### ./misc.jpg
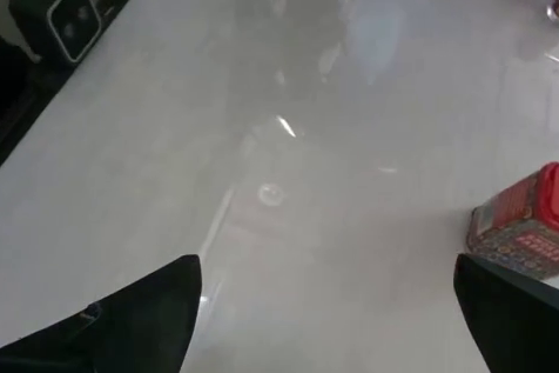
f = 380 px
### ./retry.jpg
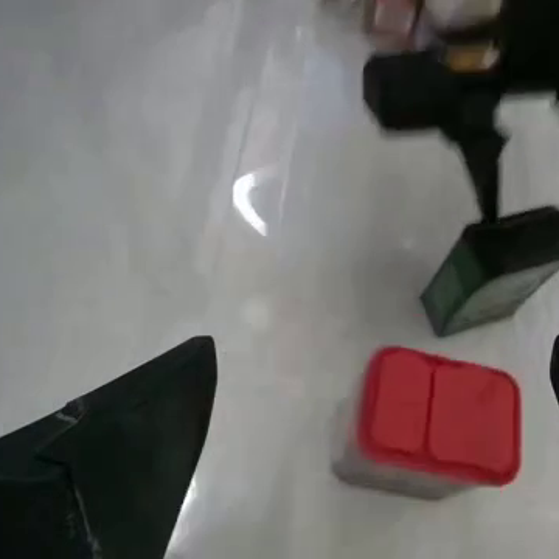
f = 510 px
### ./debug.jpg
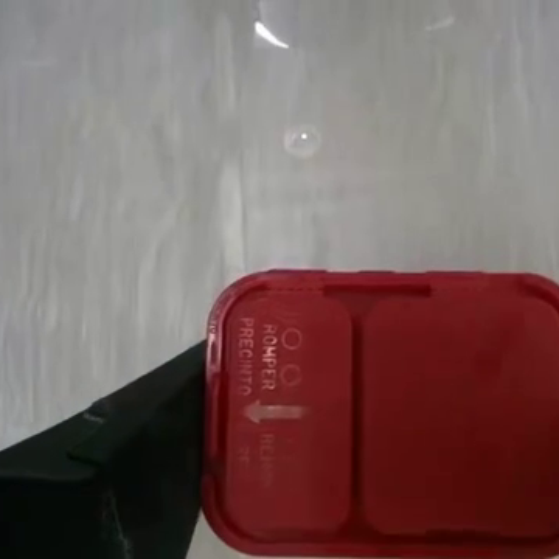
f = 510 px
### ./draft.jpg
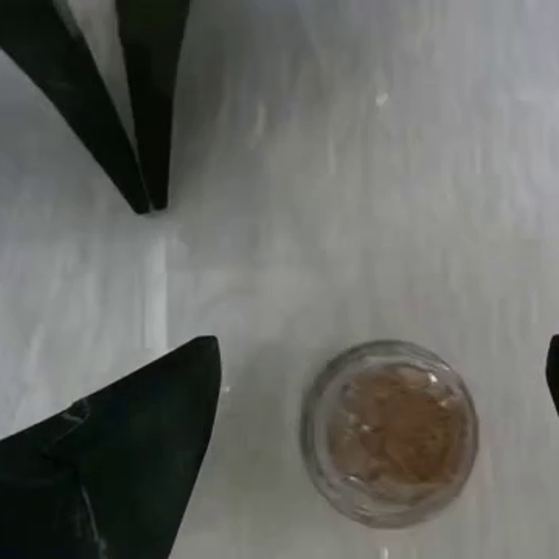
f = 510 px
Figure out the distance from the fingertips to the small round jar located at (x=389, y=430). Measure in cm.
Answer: 6 cm
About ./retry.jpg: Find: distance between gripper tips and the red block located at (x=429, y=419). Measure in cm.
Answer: 10 cm
